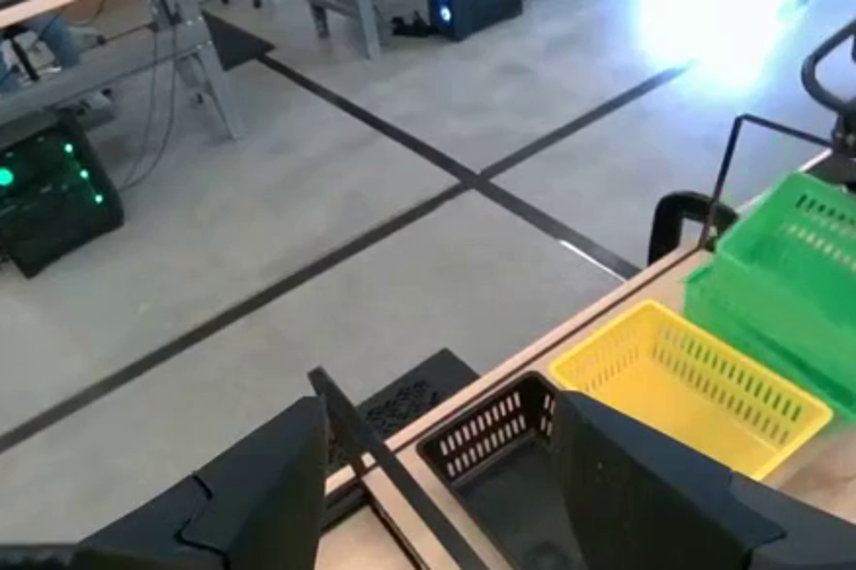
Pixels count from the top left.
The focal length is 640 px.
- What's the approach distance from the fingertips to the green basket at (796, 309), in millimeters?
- approximately 308 mm
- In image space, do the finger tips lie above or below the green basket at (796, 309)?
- below
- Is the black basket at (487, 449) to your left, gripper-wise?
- no
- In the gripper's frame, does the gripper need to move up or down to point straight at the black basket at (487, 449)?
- down
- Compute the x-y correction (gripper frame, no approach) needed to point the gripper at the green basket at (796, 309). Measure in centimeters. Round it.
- right 27 cm, down 9 cm
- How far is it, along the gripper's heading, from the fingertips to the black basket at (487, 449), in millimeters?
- approximately 336 mm
